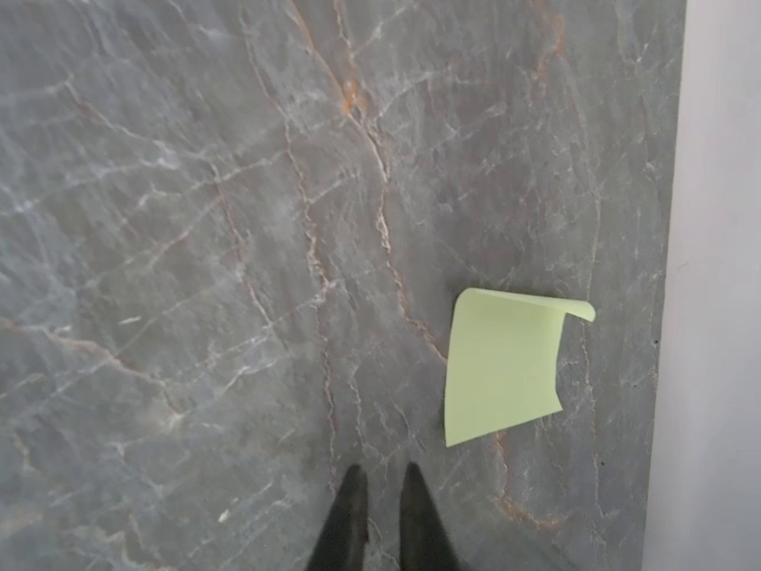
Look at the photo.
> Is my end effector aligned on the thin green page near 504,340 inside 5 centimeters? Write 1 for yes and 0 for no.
0
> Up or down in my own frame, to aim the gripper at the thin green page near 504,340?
down
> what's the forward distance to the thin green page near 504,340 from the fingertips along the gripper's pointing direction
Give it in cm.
~8.6 centimeters
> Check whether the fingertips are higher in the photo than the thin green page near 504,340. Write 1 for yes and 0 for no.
0
